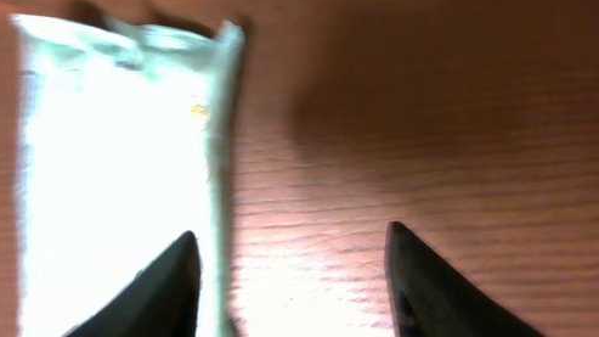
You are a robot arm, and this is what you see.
For the arm to point straight at the packet at pixel 126,88, its up/down shift in the gripper's own frame is 14 millimetres up.
Relative to the jaws, the side-to-side position of the packet at pixel 126,88 is 65 millimetres to the left.
The packet at pixel 126,88 sits 162 millimetres from the camera.
